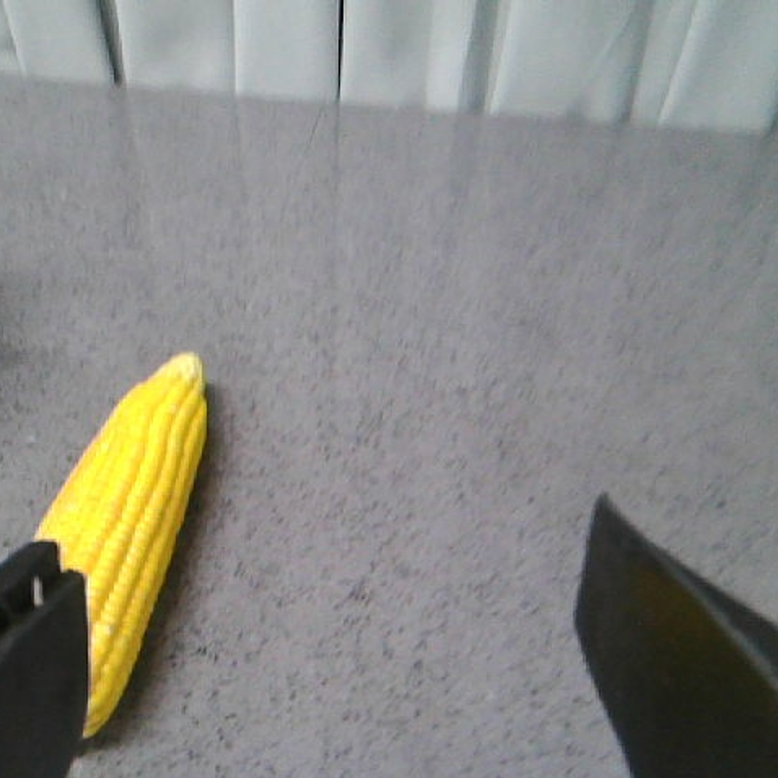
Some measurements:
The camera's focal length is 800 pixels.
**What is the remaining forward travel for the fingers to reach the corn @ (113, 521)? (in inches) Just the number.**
6.1

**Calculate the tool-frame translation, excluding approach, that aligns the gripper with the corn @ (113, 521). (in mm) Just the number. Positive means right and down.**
(-77, 83)

